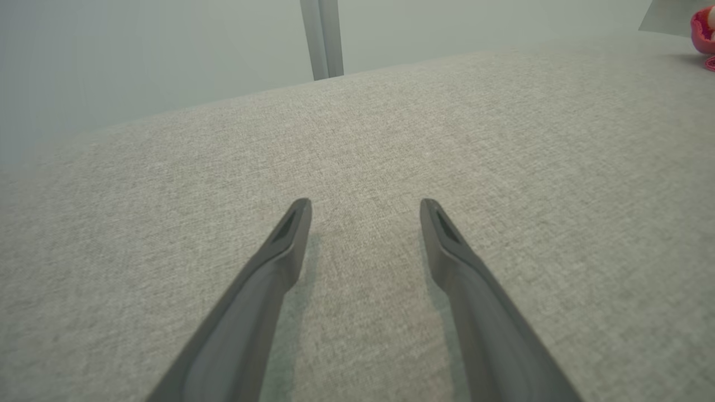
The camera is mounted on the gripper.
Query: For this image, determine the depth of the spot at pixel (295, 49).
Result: 478 millimetres
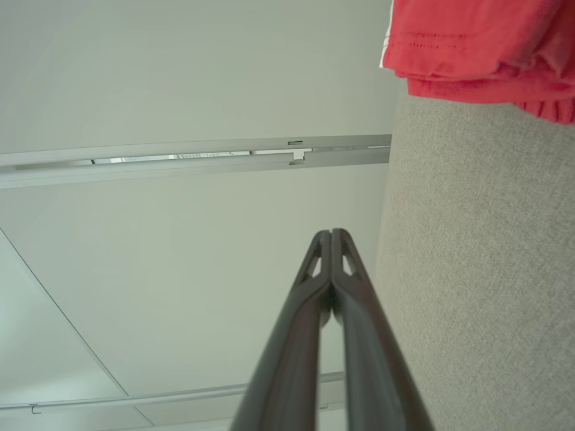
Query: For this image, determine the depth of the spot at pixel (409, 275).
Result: 305 millimetres
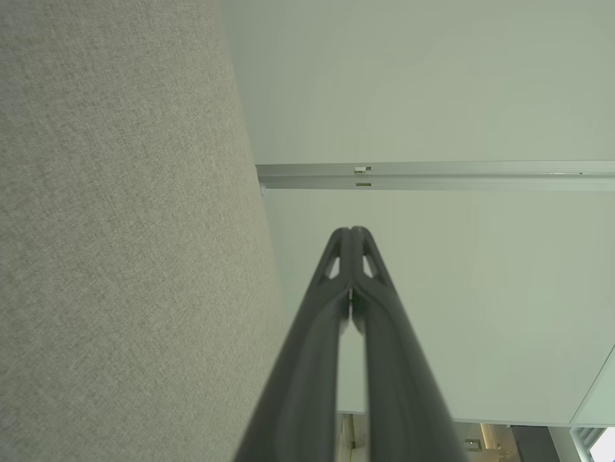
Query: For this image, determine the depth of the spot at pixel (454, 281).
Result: 808 millimetres
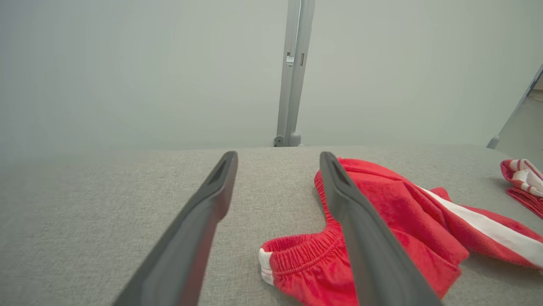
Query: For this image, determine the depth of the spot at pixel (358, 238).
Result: 67 millimetres
